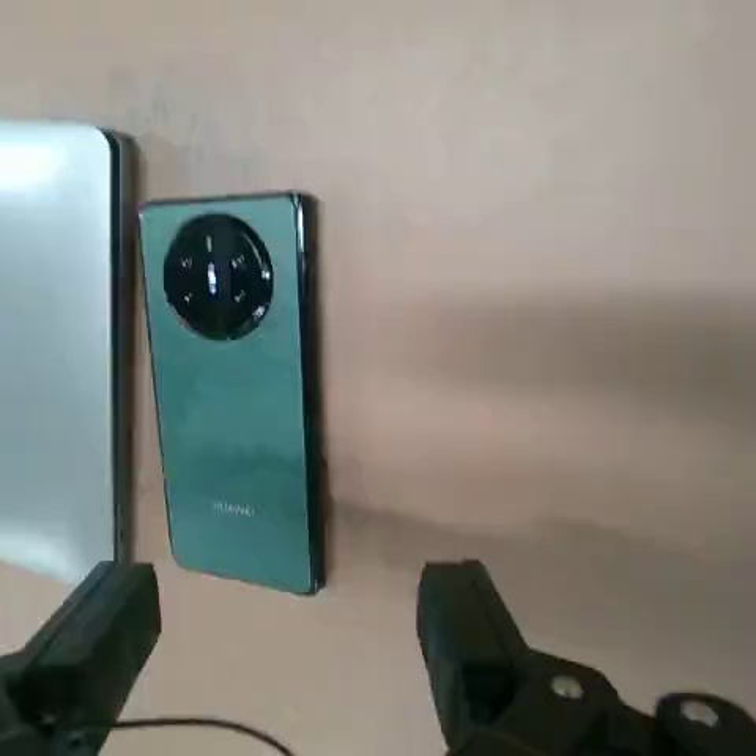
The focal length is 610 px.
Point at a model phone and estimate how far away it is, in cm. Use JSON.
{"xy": [235, 388], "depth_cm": 24.1}
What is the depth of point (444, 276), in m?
0.212
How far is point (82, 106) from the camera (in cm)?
25.0
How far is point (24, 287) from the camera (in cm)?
26.8
